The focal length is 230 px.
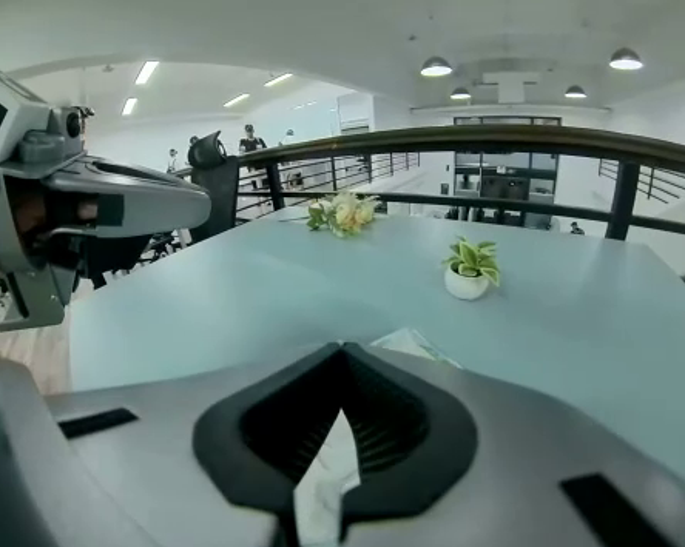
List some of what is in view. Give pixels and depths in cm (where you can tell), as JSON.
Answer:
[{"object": "crumpled white wipe", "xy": [323, 476]}, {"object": "pack", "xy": [414, 345], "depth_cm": 21.7}]

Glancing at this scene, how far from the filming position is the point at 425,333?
10.68 inches

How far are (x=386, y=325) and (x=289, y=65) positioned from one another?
3.678 meters

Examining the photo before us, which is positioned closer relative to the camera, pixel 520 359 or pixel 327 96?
pixel 520 359

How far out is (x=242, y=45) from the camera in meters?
1.795

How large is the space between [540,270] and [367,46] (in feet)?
15.812

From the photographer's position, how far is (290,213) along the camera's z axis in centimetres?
82.0

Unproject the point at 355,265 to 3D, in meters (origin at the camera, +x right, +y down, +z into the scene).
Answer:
(0.025, -0.014, 0.436)

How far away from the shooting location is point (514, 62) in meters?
3.101

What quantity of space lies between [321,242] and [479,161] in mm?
7075

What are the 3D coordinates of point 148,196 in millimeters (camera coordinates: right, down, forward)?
(-117, -42, 111)

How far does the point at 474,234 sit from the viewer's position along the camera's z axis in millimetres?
497

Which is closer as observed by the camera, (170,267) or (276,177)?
(170,267)

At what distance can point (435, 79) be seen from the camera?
170.46 inches

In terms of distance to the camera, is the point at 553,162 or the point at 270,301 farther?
the point at 553,162

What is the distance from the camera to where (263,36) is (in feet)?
6.077

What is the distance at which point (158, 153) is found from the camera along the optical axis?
4205 mm

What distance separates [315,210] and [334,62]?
392.2 centimetres
